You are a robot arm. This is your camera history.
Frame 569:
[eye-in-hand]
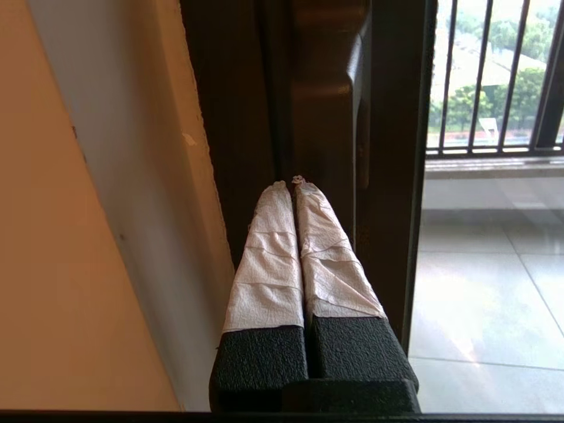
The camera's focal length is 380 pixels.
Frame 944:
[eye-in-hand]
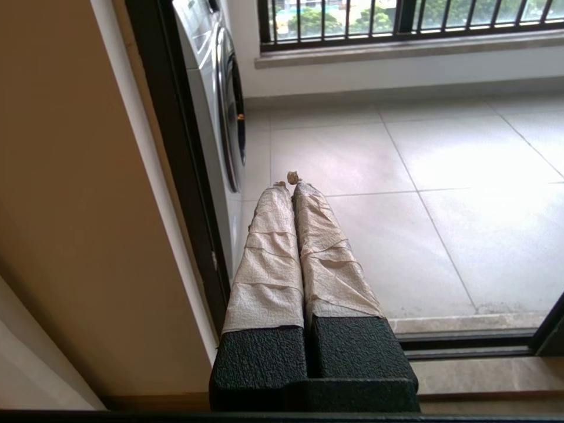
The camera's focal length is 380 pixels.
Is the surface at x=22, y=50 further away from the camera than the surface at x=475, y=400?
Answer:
nope
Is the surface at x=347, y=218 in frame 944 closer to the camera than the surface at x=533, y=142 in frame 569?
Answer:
yep
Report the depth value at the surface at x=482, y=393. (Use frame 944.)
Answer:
about 0.98 m
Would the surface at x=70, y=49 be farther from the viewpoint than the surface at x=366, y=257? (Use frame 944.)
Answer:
nope
